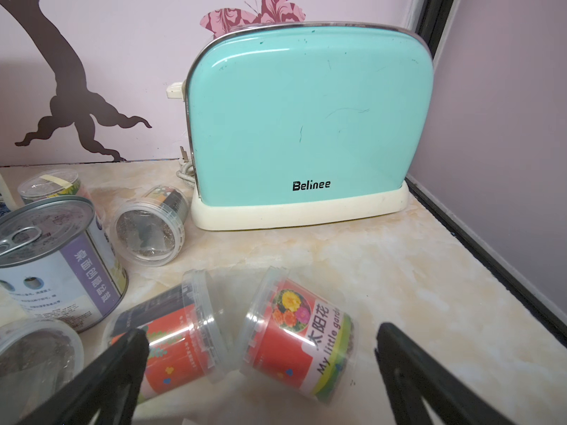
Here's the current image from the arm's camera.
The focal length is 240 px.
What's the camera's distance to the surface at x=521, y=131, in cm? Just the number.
30
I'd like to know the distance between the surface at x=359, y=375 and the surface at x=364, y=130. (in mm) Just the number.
210
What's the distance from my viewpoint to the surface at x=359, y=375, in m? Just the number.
0.19
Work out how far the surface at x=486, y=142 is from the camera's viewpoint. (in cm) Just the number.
34
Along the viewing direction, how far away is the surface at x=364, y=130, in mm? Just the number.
259
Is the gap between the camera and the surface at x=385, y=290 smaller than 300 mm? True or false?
true
